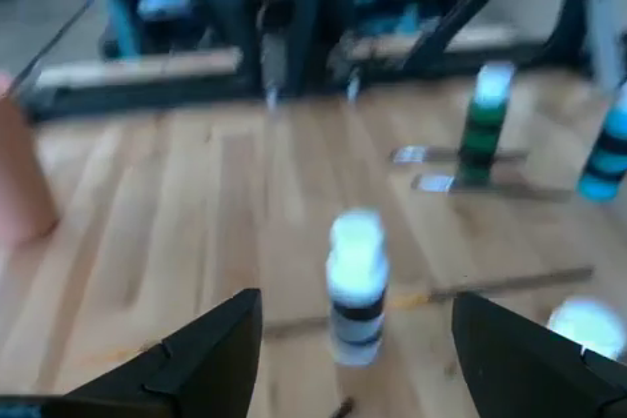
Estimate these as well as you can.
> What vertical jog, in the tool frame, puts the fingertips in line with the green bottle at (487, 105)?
up 4.1 cm
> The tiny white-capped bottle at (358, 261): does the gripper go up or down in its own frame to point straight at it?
down
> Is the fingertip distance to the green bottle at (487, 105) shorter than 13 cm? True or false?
false
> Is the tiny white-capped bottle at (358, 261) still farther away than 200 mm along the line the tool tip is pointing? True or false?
false
